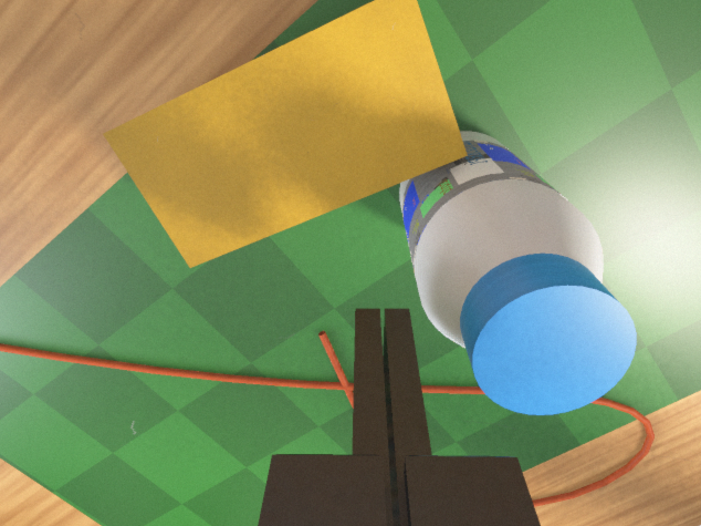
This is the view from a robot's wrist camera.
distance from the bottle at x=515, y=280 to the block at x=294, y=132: 0.072 m.
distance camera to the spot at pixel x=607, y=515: 0.255 m.
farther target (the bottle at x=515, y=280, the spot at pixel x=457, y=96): The spot at pixel x=457, y=96.
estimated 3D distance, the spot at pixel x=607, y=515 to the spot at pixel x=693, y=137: 0.200 m.
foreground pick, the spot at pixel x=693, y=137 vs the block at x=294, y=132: The block at x=294, y=132.
